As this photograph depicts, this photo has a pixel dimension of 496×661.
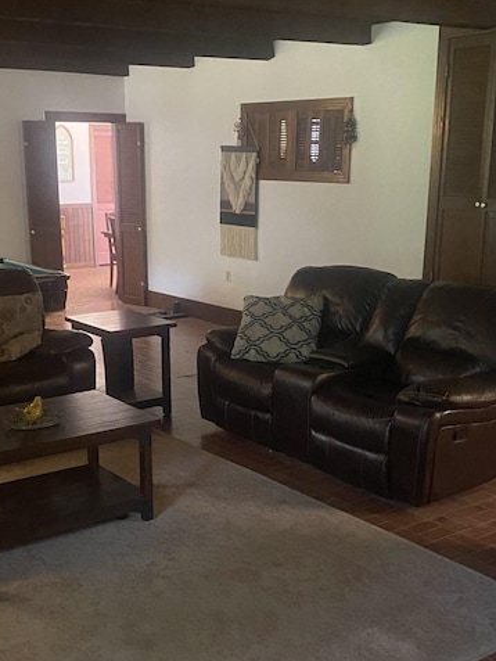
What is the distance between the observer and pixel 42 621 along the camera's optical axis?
10.1 feet

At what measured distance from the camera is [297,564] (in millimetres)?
3581

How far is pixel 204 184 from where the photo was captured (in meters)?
8.98

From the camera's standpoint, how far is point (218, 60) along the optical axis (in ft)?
28.2

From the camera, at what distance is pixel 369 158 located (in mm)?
7188

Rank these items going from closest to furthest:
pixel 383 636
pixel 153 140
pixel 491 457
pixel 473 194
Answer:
pixel 383 636 → pixel 491 457 → pixel 473 194 → pixel 153 140

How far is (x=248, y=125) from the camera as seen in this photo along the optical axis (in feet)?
27.1

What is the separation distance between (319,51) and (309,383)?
12.8 ft

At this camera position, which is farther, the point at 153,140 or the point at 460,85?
the point at 153,140

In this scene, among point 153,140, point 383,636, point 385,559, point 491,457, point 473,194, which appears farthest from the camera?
point 153,140

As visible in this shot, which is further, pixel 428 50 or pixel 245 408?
pixel 428 50

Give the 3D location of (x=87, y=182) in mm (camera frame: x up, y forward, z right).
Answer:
(2167, 12848, -2357)

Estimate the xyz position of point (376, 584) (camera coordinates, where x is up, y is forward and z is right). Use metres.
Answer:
(-1.01, 3.43, 0.51)

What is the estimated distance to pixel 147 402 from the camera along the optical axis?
561cm

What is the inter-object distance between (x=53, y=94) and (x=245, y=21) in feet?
12.8

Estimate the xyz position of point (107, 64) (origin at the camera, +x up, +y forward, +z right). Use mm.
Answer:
(2680, 8962, -1432)

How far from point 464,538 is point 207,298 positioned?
220 inches

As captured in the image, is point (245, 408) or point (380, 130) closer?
point (245, 408)

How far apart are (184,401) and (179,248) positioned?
3.67 m

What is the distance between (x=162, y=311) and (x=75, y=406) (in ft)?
18.3

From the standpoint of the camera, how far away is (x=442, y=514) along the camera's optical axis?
13.6ft

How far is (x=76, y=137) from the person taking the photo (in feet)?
41.5

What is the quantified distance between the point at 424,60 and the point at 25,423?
14.6 ft
